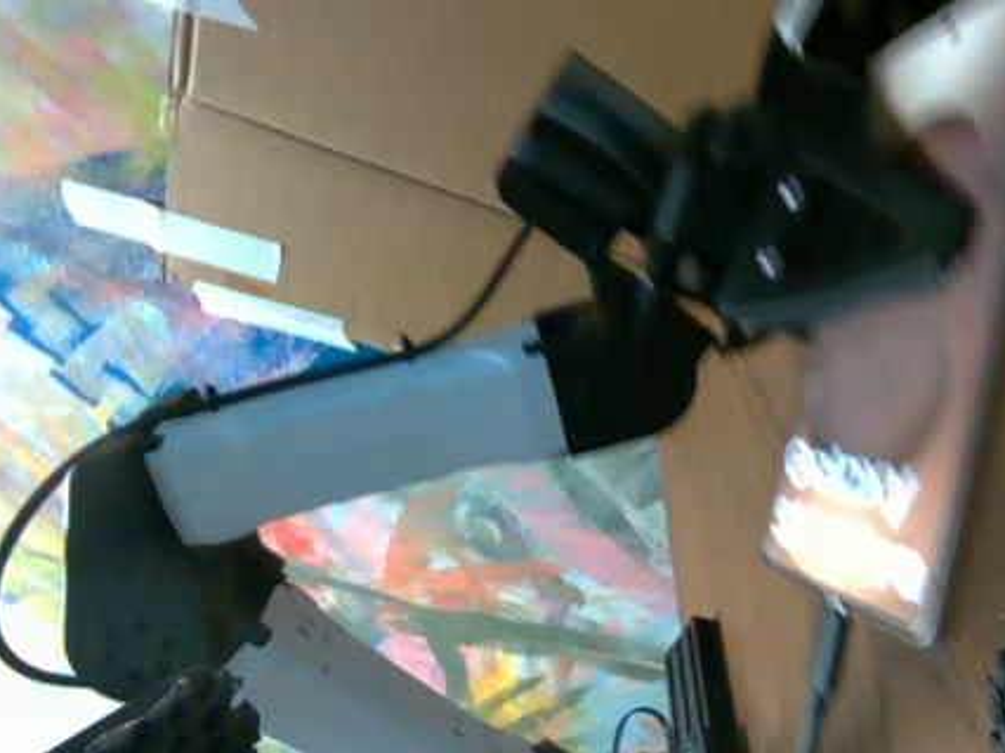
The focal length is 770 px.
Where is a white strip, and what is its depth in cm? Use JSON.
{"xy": [116, 213], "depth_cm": 84.3}
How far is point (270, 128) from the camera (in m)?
0.77
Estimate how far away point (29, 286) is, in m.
0.90
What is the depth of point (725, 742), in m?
0.55
